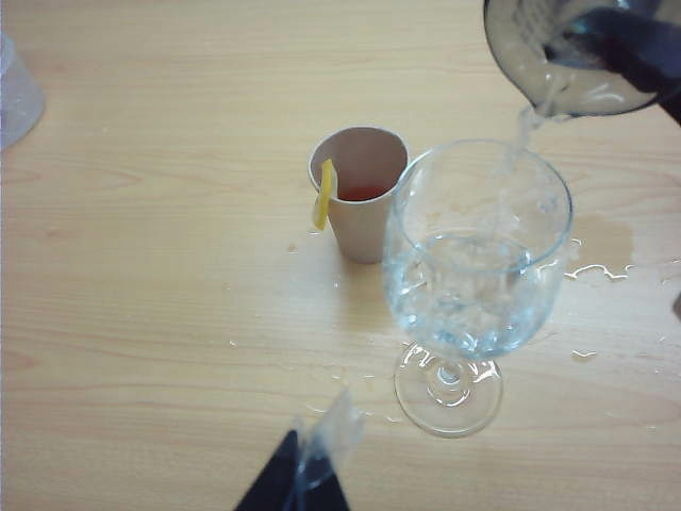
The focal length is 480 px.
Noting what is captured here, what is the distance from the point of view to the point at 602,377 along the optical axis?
13.14 inches

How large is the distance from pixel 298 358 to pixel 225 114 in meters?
0.30

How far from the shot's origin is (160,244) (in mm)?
442

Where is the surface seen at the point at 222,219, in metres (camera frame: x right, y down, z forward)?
(-0.118, -0.034, 0.450)

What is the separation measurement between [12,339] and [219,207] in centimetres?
20.3

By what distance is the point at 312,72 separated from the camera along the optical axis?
1.834 feet

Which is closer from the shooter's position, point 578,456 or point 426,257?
point 426,257

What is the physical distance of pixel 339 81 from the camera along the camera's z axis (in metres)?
0.55

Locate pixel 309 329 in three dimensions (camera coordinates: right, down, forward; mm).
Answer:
(-32, 57, 378)

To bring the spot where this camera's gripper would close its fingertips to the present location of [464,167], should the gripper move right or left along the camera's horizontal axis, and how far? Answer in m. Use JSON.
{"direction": "right", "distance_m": 0.057}

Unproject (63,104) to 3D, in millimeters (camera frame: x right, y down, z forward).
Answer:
(-339, -180, 576)

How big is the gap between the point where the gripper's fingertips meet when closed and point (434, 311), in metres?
0.12

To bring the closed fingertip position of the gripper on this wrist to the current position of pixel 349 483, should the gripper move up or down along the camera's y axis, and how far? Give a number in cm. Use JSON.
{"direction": "down", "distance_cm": 10.9}

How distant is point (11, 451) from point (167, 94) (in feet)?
1.30

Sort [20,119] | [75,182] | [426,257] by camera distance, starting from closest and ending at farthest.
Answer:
1. [426,257]
2. [75,182]
3. [20,119]

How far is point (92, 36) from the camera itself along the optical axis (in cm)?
65.6

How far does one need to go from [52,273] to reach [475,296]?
1.303 feet

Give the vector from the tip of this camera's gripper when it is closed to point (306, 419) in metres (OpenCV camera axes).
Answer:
(-0.021, 0.076, 0.244)

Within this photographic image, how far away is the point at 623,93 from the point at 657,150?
1.200 feet

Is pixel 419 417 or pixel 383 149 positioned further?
pixel 383 149

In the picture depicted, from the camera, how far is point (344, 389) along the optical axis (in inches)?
13.72

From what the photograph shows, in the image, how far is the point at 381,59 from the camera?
1.835ft

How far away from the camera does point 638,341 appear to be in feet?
1.13

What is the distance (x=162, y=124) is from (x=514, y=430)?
1.521ft

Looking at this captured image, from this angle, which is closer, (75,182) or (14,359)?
(14,359)

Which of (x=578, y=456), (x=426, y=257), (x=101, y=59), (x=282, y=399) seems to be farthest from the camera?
(x=101, y=59)

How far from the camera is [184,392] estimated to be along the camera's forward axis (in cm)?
36.0
